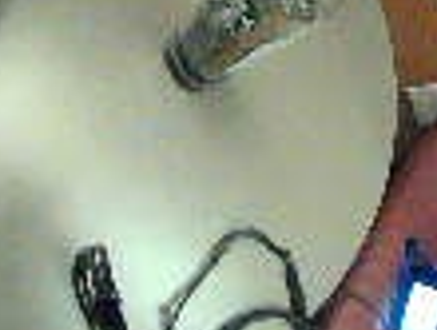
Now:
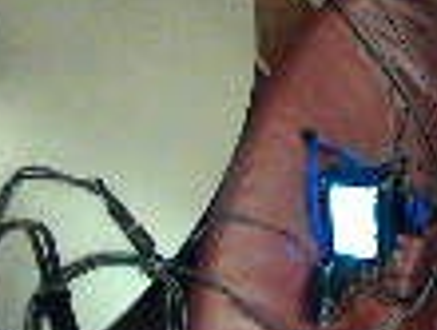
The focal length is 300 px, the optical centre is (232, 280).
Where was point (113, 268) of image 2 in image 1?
[274, 319]
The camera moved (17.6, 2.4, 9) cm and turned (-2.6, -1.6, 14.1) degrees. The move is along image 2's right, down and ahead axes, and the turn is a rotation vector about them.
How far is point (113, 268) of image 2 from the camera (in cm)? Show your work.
In image 1: (274, 319)
Lens distortion: too large to triangulate
Depth by eye ~ 26.2 cm
